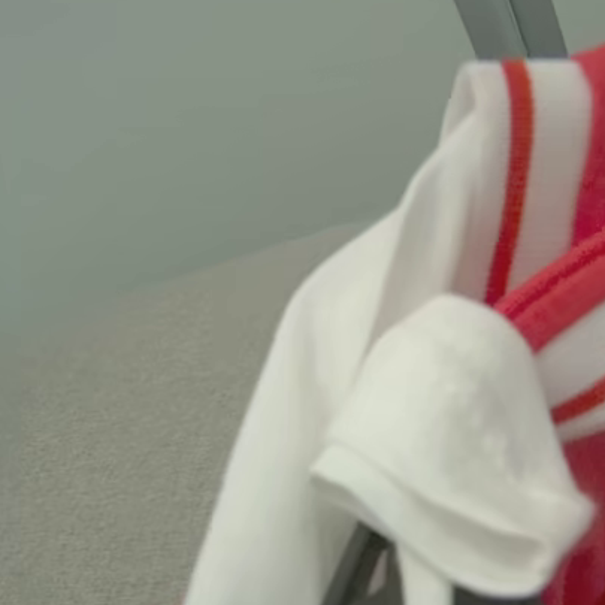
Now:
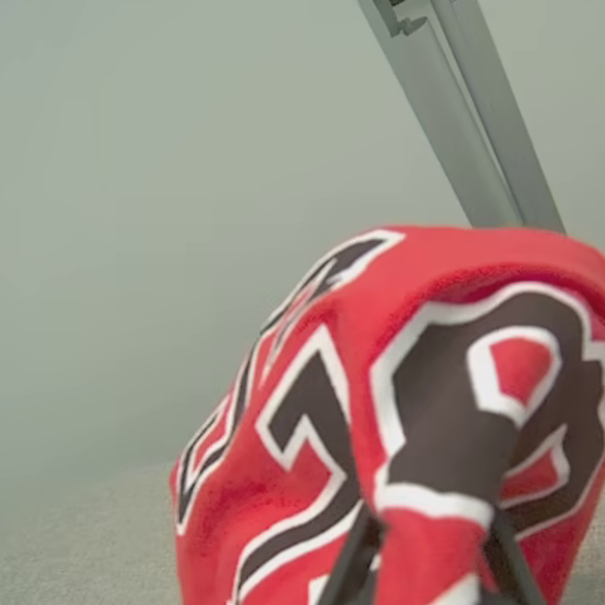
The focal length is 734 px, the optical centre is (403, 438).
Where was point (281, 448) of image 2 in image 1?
moved
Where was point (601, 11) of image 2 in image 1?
out of view
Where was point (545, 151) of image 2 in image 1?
out of view
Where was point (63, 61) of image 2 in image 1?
out of view
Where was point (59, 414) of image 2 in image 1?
[40, 278]
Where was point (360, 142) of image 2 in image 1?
out of view
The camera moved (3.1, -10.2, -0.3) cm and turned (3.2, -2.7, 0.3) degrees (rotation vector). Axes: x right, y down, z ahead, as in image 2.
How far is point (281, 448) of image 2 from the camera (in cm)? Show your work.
In image 1: it moved, so can't triangulate
Estimated depth ≈ 11.7 cm
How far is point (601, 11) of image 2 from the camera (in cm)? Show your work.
In image 1: out of view, so can't triangulate
Estimated depth ≈ 46.7 cm
